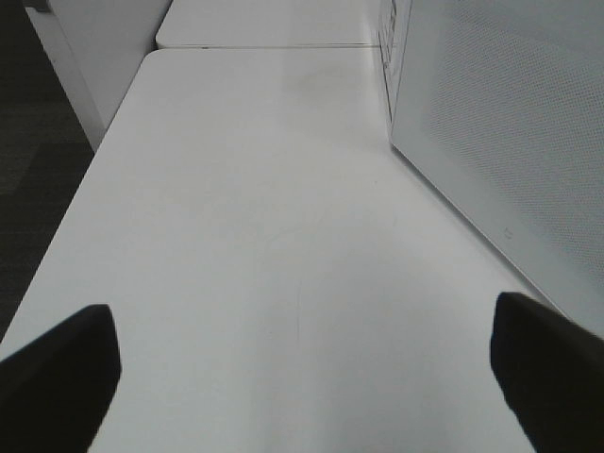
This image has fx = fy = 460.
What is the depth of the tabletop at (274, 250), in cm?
44.0
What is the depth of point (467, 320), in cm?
39.3
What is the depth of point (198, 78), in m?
0.657
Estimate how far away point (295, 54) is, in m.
0.696
